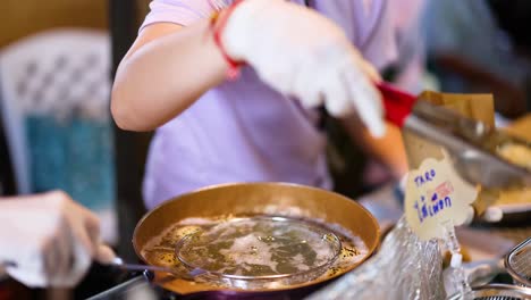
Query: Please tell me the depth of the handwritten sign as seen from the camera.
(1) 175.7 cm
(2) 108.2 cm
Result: 2
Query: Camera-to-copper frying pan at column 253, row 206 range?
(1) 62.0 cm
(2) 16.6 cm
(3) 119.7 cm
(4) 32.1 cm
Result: 3
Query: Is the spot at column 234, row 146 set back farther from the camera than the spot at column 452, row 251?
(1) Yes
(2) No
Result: 1
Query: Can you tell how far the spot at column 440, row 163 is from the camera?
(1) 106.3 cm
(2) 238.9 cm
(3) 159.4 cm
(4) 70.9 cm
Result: 1
